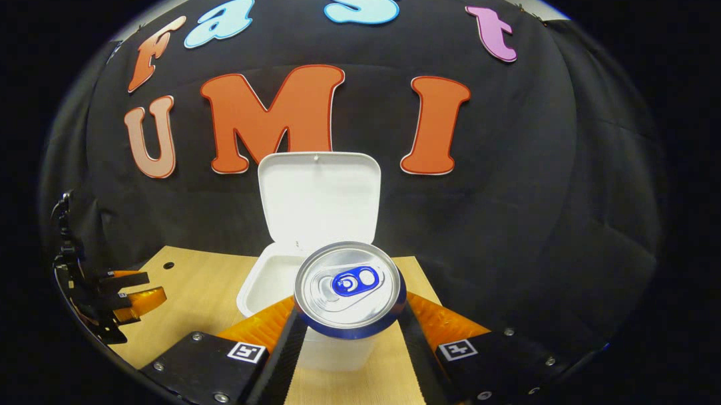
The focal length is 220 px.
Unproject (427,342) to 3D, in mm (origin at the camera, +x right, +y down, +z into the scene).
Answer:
(34, 76, 78)

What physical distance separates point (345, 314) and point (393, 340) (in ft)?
1.399

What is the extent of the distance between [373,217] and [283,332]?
0.880ft

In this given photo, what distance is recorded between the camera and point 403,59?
363mm

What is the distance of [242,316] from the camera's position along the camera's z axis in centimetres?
41.7

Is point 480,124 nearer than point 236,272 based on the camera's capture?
Yes

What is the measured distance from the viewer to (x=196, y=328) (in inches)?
12.70

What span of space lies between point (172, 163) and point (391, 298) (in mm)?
642

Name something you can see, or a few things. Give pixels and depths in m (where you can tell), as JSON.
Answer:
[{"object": "can", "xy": [349, 289], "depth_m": 0.109}, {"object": "bin", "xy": [267, 278]}]

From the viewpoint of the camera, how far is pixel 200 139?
38.8 cm

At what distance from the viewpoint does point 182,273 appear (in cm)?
48.9

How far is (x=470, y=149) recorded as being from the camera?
0.500 metres

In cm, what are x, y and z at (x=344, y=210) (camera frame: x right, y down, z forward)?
(-2.5, 1.4, 33.7)

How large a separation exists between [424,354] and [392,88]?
48.7 centimetres

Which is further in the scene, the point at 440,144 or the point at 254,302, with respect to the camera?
the point at 440,144

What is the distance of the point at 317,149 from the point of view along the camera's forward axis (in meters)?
0.445

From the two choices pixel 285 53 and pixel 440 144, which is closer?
pixel 285 53

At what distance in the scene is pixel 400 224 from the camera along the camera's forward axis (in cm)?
60.7
